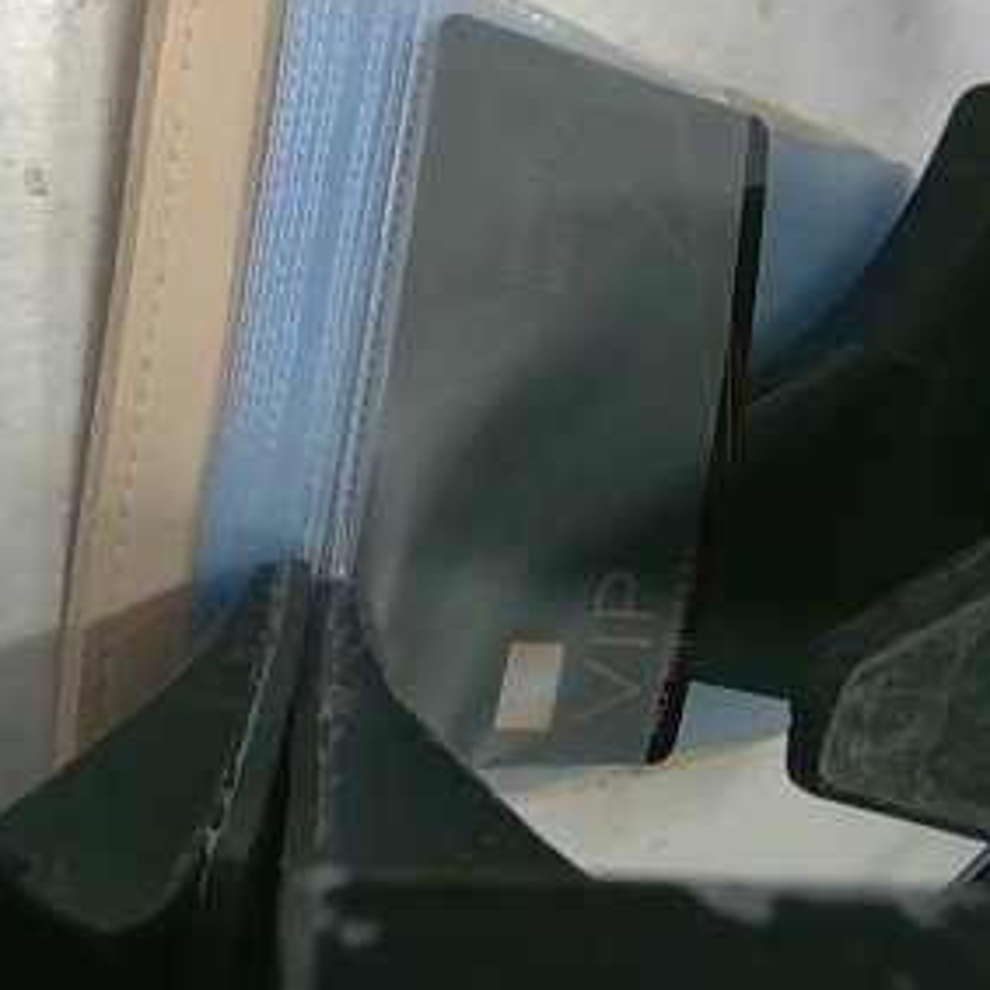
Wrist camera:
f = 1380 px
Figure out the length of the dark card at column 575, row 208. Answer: 0.081 metres
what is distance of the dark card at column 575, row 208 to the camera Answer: 0.157 metres
